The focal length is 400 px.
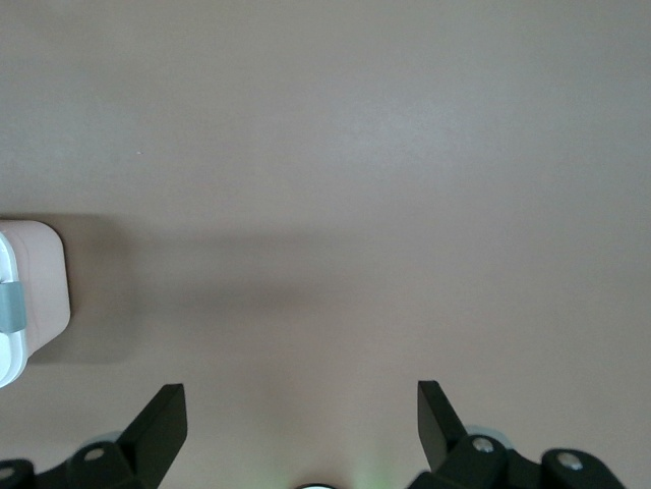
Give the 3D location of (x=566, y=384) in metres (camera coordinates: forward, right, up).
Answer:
(0.654, 0.399, -0.232)

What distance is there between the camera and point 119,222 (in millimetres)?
628

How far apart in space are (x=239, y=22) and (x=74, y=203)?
1.249 feet

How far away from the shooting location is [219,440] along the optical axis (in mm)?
695

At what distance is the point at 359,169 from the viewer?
0.602 metres

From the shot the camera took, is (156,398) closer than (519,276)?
Yes

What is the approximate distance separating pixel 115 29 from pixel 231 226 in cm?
33.5

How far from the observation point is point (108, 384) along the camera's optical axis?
681 millimetres

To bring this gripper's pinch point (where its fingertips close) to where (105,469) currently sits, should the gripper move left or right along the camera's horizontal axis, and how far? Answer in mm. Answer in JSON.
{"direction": "left", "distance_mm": 46}

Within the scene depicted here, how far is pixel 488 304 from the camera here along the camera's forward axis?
0.634 meters

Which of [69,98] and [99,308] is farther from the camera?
[99,308]

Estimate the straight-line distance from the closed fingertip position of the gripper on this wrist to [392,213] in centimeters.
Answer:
47.5

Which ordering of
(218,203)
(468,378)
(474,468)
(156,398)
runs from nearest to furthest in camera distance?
(474,468)
(156,398)
(218,203)
(468,378)

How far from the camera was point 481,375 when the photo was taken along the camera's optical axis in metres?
0.656

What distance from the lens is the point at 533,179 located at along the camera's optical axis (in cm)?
59.6

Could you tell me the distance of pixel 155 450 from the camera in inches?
4.94

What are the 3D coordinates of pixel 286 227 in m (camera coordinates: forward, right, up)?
(0.622, -0.066, 0.029)

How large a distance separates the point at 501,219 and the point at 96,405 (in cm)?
75.7

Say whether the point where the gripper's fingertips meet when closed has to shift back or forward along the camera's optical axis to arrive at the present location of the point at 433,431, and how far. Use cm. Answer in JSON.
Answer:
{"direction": "back", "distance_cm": 3.7}

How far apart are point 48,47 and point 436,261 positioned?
26.51 inches

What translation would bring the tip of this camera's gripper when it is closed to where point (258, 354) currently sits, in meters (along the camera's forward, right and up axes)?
(0.498, -0.106, -0.122)

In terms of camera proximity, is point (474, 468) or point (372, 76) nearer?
point (474, 468)

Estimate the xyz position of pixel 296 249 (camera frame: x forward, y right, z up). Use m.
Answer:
(0.627, -0.050, -0.005)

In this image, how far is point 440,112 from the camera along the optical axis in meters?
0.583

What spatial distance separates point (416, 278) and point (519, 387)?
0.261 m

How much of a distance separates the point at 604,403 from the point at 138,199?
0.840 meters

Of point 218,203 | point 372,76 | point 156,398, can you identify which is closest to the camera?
point 156,398
